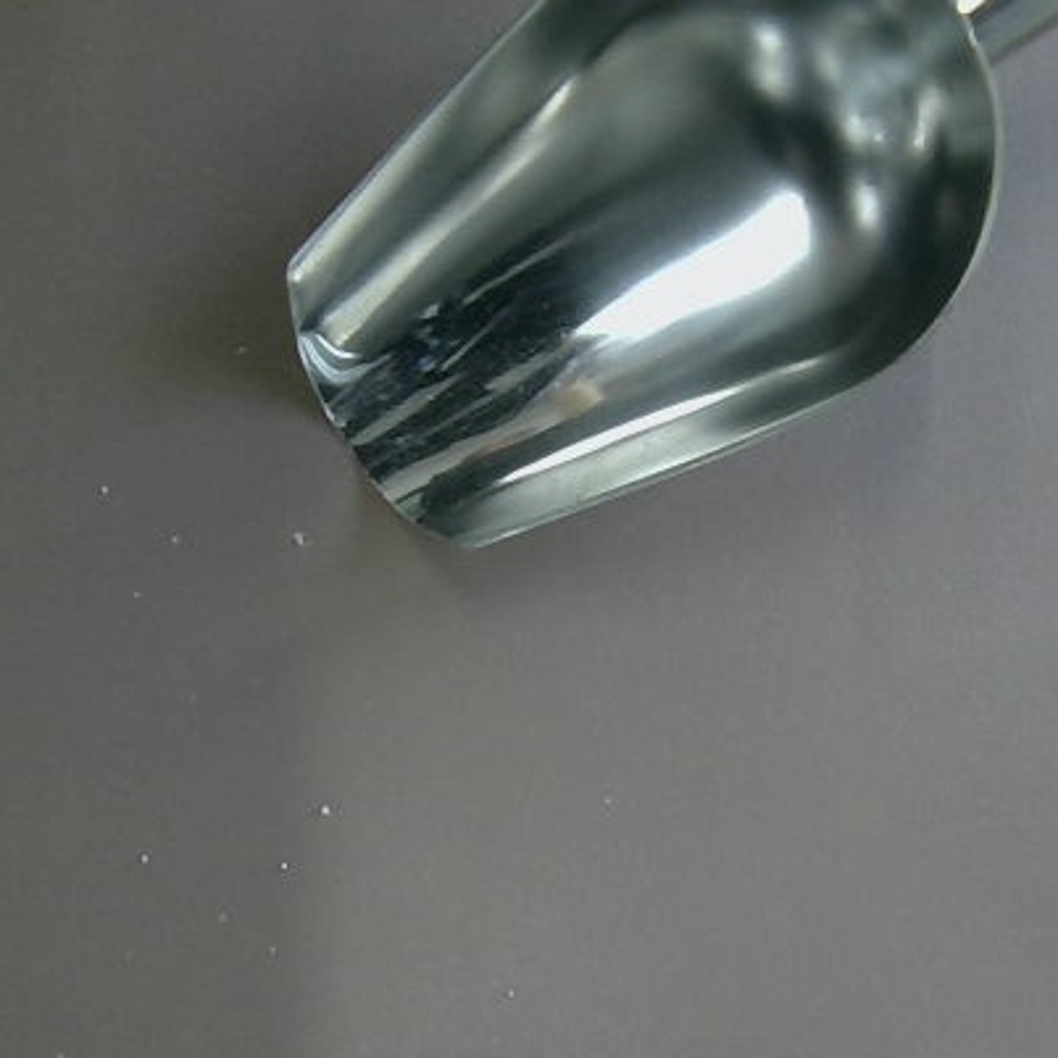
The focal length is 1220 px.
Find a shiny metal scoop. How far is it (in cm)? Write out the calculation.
Pixel: (677, 217)
Opposite edges: (303, 358), (987, 85)
Apparent size = √((987 - 303)² + (358 - 85)²) = 736 px
Physical size ≈ 14.5 cm
Depth = focal length × physical size / apparent size = 1220 × 14.5 / 736 = 24.0 cm
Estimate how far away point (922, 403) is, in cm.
27.6
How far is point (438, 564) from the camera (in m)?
0.28
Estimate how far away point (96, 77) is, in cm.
26.3
